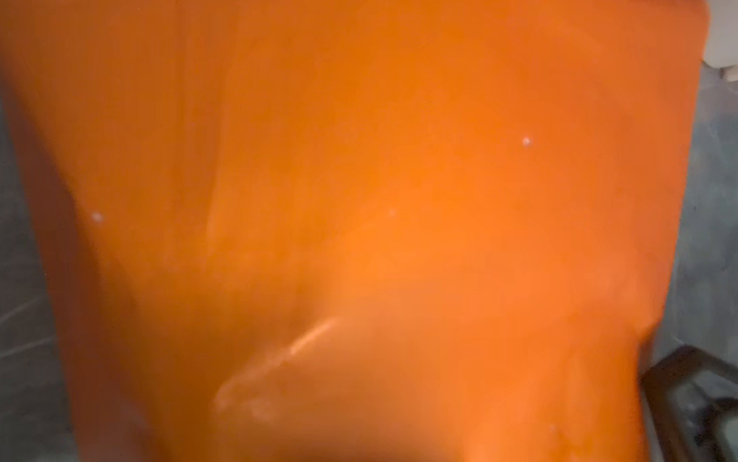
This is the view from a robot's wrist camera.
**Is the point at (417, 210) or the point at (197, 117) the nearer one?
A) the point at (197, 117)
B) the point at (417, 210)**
A) the point at (197, 117)

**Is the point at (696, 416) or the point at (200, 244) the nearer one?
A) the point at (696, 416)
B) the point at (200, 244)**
B) the point at (200, 244)

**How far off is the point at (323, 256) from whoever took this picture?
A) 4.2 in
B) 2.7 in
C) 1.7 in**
B) 2.7 in

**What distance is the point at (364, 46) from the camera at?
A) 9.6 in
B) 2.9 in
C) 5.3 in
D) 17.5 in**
B) 2.9 in

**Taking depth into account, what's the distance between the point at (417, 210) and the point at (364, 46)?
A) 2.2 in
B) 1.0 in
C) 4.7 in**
B) 1.0 in

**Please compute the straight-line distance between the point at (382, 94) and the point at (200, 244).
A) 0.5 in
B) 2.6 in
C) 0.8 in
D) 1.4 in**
D) 1.4 in

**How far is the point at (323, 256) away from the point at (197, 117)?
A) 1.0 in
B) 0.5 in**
A) 1.0 in

